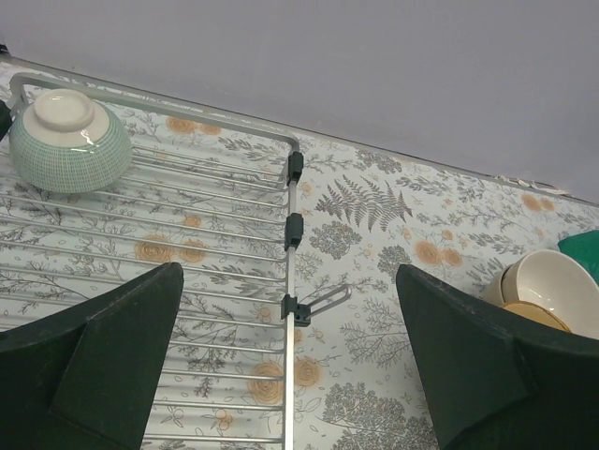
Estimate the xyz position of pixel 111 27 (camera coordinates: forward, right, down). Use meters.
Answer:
(0.473, -0.235, -0.261)

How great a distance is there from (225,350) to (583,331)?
0.403 m

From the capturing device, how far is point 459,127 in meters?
0.602

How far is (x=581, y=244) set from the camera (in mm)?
560

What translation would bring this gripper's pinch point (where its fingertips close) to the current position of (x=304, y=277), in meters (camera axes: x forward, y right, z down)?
(0.281, 0.016, 0.040)

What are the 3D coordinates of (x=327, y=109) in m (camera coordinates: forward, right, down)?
(0.575, 0.055, -0.186)

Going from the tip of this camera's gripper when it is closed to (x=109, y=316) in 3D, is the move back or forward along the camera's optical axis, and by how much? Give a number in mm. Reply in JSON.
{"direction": "back", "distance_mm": 57}

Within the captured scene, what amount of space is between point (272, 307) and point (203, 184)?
0.585 feet

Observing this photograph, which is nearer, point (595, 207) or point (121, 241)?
point (121, 241)

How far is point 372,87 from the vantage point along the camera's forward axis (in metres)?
0.543

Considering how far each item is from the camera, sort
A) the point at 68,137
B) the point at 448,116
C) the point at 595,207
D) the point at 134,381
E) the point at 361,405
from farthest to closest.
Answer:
1. the point at 595,207
2. the point at 448,116
3. the point at 361,405
4. the point at 68,137
5. the point at 134,381

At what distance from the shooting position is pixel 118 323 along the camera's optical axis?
0.097 metres

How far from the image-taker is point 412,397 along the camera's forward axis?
388 mm

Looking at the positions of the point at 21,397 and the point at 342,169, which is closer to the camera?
the point at 21,397

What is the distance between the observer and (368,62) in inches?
20.08

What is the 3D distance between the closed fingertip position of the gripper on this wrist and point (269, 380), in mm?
242

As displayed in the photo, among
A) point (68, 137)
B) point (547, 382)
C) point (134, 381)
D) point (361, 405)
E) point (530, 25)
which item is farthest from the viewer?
point (530, 25)

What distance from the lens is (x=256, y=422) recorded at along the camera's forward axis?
1.091 ft

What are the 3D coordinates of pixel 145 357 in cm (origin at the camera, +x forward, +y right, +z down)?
(11.4, -4.6, 4.0)

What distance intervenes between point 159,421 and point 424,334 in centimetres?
27.8

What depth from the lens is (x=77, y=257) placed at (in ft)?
1.199

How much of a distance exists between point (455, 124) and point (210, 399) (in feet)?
1.775

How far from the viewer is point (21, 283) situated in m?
0.337

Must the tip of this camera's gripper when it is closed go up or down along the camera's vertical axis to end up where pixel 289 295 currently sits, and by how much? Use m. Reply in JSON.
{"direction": "down", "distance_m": 0.043}

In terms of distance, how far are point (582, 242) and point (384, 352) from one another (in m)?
0.398

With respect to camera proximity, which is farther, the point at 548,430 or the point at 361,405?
the point at 361,405

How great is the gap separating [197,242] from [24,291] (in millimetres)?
166
